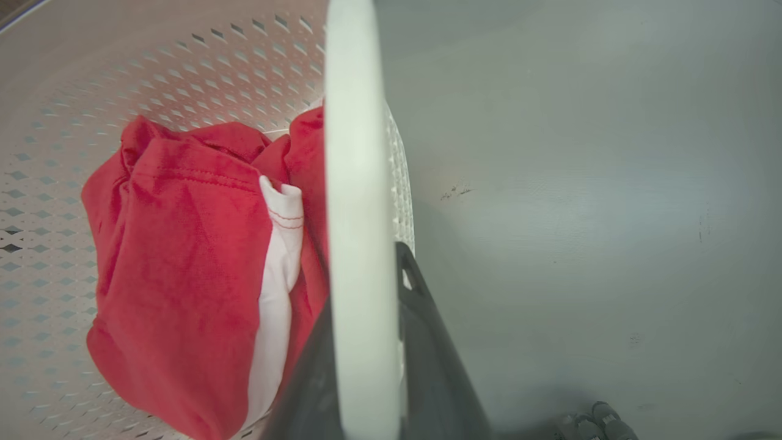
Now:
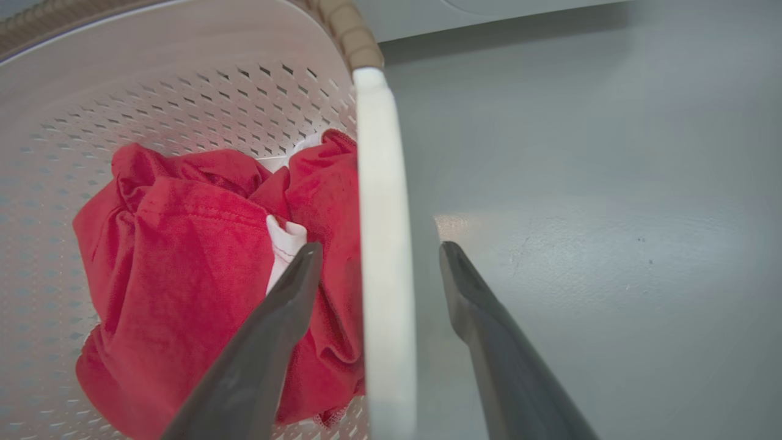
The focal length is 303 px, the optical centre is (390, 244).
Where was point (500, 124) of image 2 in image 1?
out of view
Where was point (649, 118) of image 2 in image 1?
out of view
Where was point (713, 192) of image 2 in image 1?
out of view
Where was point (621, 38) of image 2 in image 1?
out of view
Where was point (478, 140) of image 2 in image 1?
out of view
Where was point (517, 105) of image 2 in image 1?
out of view
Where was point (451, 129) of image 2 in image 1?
out of view
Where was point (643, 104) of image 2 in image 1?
out of view
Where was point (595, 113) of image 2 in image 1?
out of view
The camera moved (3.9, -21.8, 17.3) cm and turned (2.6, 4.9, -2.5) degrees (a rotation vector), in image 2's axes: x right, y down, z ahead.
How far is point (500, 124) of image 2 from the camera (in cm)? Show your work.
Same point in image 1: out of view, so can't triangulate
Depth by eye ≈ 19.5 cm
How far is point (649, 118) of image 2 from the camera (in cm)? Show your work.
Same point in image 1: out of view, so can't triangulate
Depth by eye ≈ 17.4 cm
